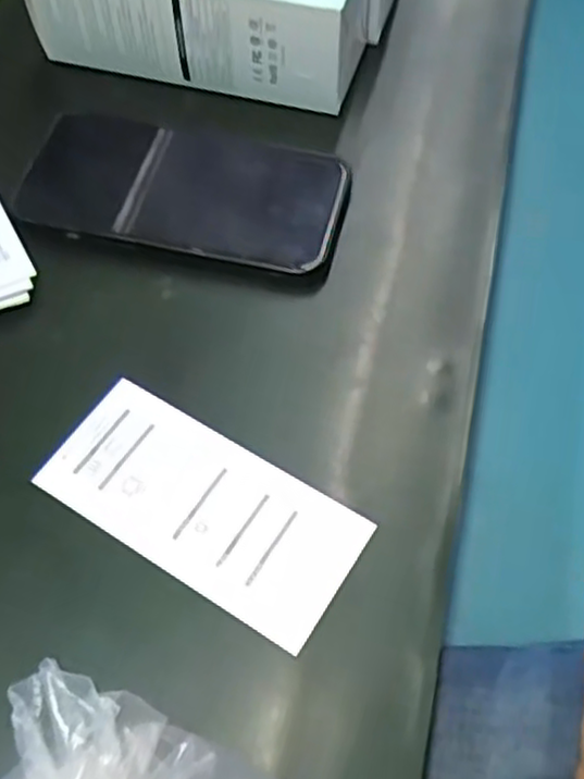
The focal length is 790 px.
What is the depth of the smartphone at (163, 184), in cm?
36.6
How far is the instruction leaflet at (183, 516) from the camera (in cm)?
29.5
